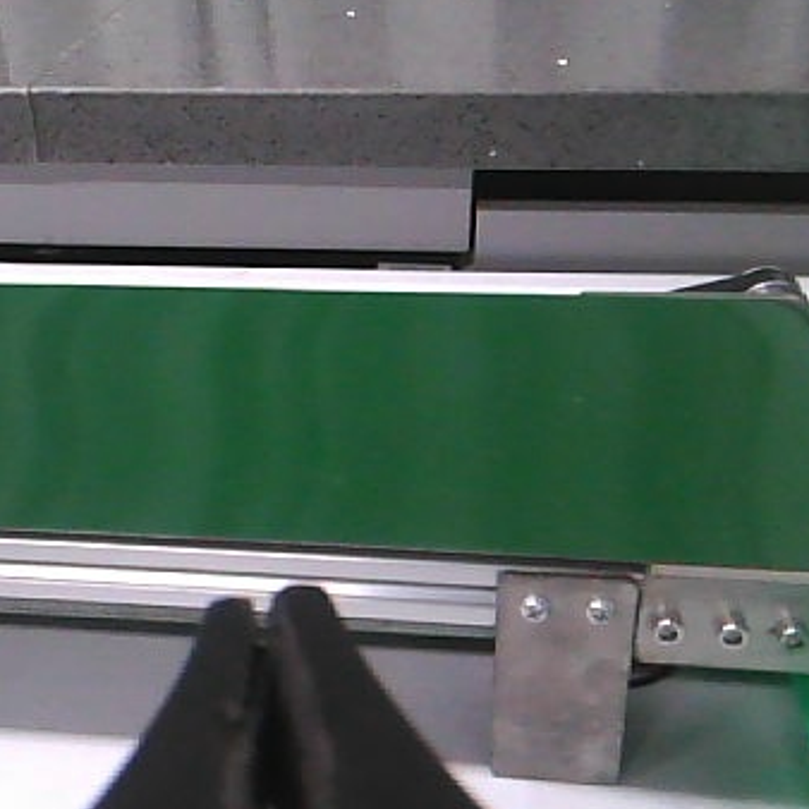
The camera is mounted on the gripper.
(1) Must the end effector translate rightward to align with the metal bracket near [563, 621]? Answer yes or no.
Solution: yes
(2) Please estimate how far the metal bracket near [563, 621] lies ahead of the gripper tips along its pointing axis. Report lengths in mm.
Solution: 153 millimetres
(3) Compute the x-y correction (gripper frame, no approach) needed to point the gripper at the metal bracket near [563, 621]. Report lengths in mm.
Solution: right: 72 millimetres / down: 91 millimetres
